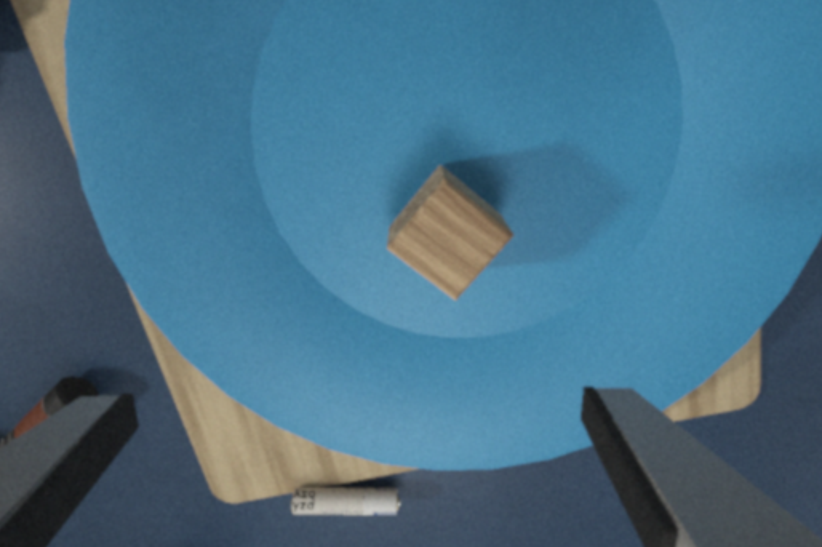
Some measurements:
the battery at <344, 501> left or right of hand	left
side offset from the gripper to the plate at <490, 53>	1.4 inches to the right
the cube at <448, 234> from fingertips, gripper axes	0.8 inches to the right, 0.6 inches up and 3.0 inches forward
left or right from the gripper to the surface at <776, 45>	right
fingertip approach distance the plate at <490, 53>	4.1 inches
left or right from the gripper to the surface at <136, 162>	left
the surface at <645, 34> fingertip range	6.0 inches
